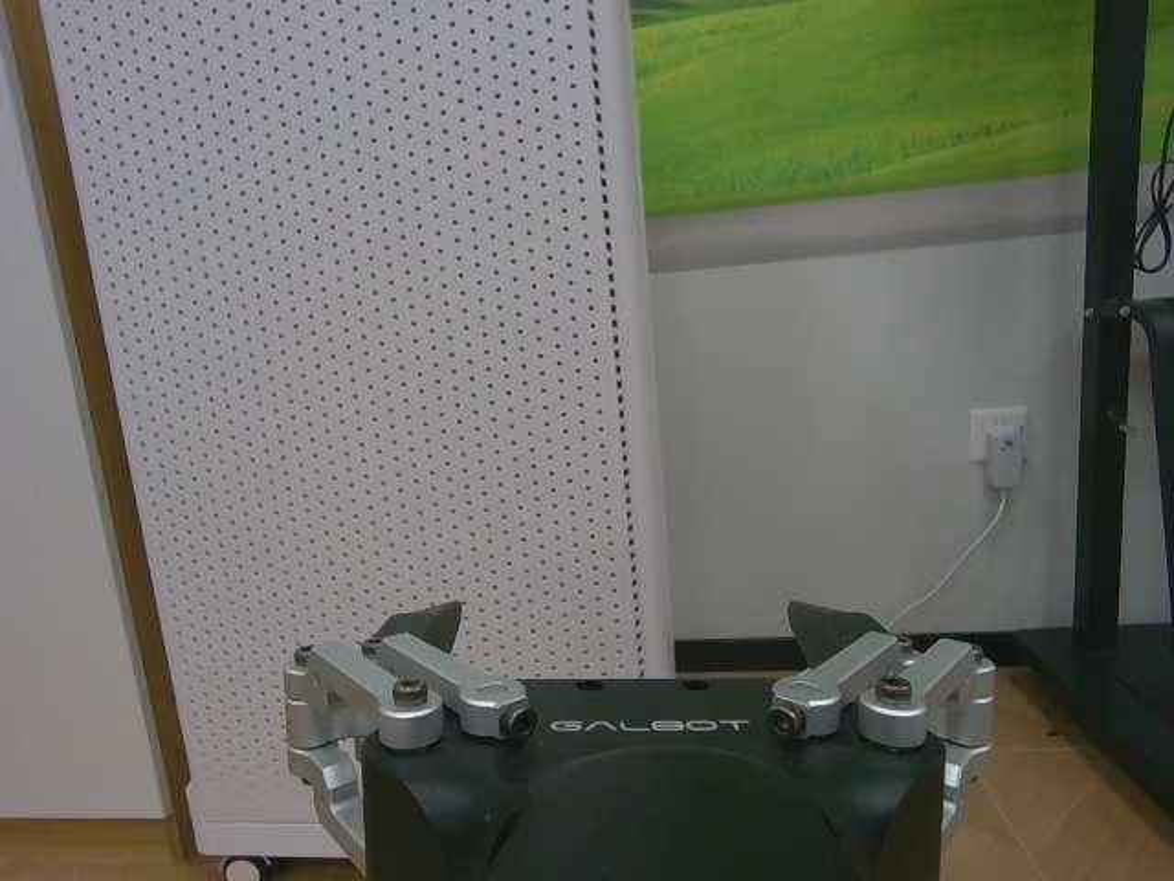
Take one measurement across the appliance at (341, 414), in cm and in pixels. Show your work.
Real span ~ 54.9 cm
Edge pixels: (124, 432), (656, 390)
Span in pixels = sqrt((656 - 124)**2 + (432 - 390)**2) = 534 px
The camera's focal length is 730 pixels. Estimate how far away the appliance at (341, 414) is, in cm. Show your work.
Depth = focal length * real span / span in pixels = 730 * 54.9 / 534 = 75.1 cm
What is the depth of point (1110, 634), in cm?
103.8
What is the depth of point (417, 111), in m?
0.639
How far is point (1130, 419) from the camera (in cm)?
109.8
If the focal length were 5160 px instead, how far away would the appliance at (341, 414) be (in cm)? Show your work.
Depth = focal length * real span / span in pixels = 5160 * 54.9 / 534 = 530.5 cm
